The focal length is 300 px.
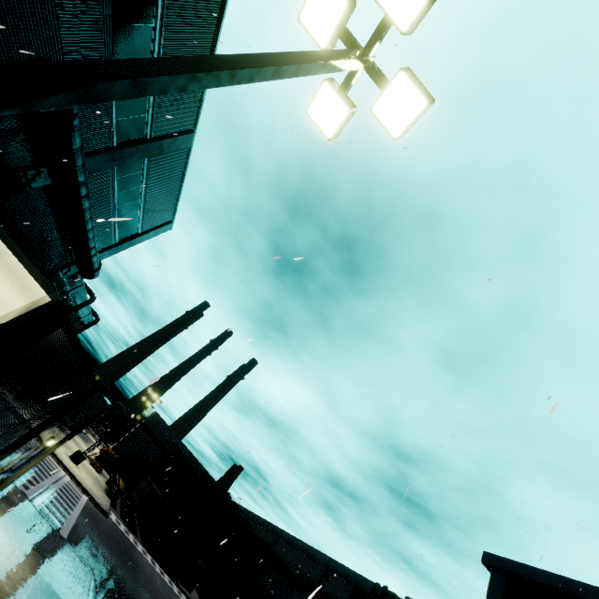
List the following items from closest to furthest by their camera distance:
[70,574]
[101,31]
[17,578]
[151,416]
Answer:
1. [101,31]
2. [17,578]
3. [70,574]
4. [151,416]

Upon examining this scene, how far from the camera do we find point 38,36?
8094 millimetres

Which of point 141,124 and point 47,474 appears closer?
point 141,124

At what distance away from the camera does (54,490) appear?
21.1 m

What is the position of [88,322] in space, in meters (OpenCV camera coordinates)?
(-50.21, 5.46, 71.25)

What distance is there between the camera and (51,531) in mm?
14906

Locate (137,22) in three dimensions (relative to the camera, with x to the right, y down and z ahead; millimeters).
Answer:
(-5193, -8845, 9578)

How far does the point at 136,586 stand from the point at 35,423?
21561 millimetres

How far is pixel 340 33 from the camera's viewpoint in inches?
176

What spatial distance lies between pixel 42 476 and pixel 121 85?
1136 inches

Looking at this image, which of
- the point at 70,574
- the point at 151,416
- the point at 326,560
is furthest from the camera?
the point at 151,416

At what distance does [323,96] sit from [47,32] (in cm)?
875

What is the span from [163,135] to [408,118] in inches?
536

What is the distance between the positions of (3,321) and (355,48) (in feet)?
18.3

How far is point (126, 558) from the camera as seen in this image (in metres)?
24.1

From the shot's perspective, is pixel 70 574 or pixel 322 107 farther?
pixel 70 574

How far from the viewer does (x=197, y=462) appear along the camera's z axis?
182 feet

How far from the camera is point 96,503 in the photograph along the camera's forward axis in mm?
27906

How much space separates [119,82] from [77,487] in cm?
3650

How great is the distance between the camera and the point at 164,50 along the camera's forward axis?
10.8 m

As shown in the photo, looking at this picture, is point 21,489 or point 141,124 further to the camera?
point 21,489

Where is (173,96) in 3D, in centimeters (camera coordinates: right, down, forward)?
(-537, -864, 1277)

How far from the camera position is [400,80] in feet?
14.1
